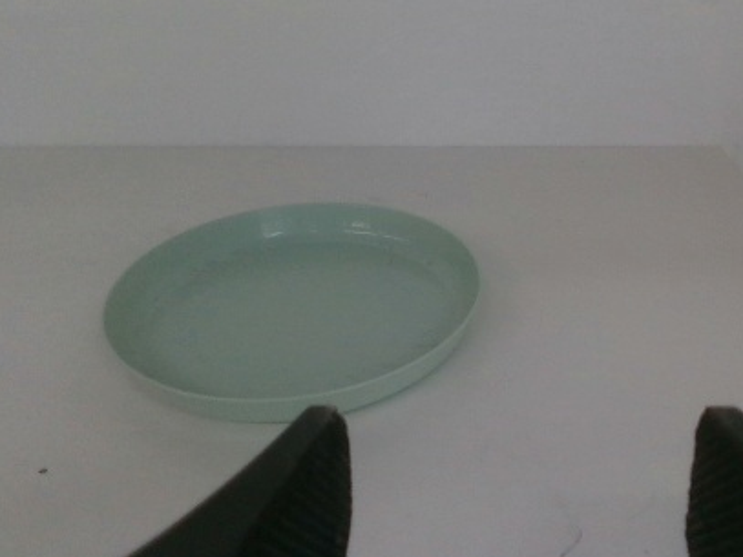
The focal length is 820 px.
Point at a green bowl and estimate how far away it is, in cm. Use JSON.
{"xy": [293, 307], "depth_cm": 44.6}
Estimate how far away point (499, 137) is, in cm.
64.5
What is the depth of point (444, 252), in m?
0.478
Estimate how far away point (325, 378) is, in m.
0.393
